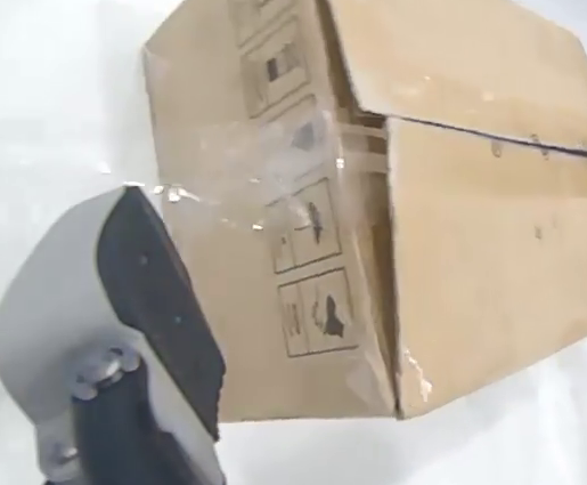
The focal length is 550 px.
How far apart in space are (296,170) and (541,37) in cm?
24.6

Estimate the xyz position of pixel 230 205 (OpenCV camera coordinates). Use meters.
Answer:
(-0.032, -0.019, 0.296)

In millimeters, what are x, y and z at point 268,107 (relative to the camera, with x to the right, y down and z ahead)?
(-12, -65, 266)

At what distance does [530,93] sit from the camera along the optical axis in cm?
33.1

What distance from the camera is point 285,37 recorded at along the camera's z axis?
25.3 cm

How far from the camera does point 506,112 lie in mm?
305

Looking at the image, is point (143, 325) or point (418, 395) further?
point (418, 395)

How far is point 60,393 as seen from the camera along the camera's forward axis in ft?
0.303

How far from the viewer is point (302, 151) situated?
0.246 metres

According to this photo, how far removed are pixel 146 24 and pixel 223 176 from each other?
5.81 inches

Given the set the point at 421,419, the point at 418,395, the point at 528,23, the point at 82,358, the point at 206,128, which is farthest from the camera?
the point at 421,419

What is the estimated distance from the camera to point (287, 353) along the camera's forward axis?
25.9cm

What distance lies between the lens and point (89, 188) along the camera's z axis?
0.337 m

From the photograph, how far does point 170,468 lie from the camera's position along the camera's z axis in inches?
3.09

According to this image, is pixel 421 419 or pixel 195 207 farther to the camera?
pixel 421 419

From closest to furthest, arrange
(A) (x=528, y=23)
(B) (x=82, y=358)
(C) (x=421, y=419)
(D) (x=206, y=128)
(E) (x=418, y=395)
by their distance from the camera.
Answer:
(B) (x=82, y=358) → (E) (x=418, y=395) → (D) (x=206, y=128) → (A) (x=528, y=23) → (C) (x=421, y=419)

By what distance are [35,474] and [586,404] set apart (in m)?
0.559

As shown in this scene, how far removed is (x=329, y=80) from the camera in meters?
0.232

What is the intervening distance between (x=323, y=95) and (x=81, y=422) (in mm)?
179

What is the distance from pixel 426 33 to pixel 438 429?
1.065ft

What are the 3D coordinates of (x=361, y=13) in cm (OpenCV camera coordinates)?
(3.0, -10.6, 24.4)

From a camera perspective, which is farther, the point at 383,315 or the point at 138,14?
the point at 138,14

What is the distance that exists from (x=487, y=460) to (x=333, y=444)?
17.8 centimetres
